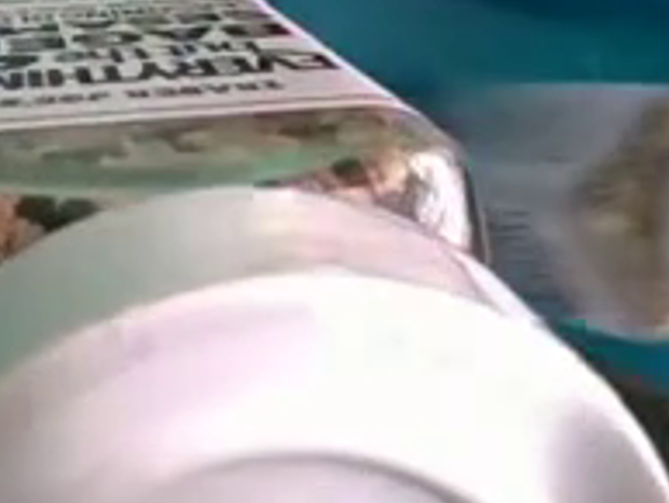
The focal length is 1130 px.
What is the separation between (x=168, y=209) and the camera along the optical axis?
65 millimetres

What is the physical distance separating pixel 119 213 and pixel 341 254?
1.3 cm

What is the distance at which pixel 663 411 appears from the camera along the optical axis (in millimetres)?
83

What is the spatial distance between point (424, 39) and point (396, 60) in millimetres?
11

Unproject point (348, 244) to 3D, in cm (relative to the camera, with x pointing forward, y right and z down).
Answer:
(6.4, 0.1, 0.0)

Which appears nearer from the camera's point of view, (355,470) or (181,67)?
(355,470)

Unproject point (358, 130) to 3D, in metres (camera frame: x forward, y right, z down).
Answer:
(0.083, 0.002, -0.009)

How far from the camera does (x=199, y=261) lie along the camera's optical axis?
0.061m

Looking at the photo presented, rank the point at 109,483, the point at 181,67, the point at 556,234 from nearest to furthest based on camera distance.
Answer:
the point at 109,483, the point at 181,67, the point at 556,234

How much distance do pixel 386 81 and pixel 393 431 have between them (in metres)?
0.261

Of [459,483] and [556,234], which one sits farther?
[556,234]

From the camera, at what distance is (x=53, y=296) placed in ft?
0.202

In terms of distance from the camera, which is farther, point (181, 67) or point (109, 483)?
point (181, 67)

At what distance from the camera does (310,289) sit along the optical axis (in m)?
0.060

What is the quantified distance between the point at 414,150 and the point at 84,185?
2.4cm

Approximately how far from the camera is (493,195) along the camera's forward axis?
27.7cm

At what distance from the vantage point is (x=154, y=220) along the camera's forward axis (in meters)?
0.064

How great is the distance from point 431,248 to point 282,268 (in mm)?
10

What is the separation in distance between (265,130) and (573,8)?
0.850 feet

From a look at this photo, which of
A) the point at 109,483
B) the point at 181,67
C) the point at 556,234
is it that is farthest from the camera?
the point at 556,234

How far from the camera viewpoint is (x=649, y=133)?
0.257 meters

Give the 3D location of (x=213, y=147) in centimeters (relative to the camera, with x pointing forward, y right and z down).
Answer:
(7.9, -0.9, -0.7)

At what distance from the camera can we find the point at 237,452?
0.189ft
